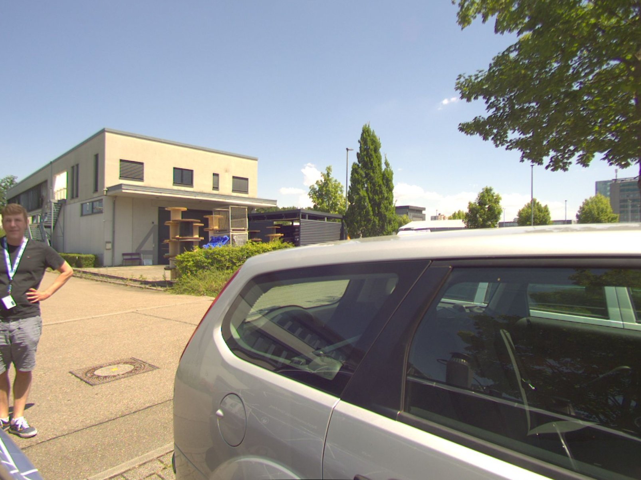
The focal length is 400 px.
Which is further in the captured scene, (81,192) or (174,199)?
(81,192)

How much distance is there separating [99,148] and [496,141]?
86.5 feet

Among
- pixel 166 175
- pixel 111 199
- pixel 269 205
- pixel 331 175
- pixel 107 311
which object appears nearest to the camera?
pixel 107 311

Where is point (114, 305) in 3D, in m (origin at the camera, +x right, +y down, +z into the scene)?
(-5.23, 1.62, 10.04)

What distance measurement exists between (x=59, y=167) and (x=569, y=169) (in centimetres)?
3911

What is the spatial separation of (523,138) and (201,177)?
25.8m

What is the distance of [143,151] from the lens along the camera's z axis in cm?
2833

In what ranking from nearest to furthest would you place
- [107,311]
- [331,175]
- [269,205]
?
[107,311] < [269,205] < [331,175]

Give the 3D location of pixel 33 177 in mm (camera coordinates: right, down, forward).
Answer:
(-32308, -6848, 44265)

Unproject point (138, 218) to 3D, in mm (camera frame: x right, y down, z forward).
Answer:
(-12904, -1490, 28076)

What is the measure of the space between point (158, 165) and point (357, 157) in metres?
14.5

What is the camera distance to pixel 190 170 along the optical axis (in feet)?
101

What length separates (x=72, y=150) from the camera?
32235 mm

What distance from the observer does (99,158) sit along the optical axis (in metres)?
27.3

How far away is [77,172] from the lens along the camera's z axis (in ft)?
104

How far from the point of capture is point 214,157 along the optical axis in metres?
32.4

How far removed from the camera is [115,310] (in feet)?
30.2

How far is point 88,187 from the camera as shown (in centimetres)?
2904

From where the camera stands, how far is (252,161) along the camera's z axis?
35.1 meters

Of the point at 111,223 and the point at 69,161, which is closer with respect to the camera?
the point at 111,223

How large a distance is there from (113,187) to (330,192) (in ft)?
53.9

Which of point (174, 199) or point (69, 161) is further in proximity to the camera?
point (69, 161)

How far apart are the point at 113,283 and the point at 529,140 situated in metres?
16.2
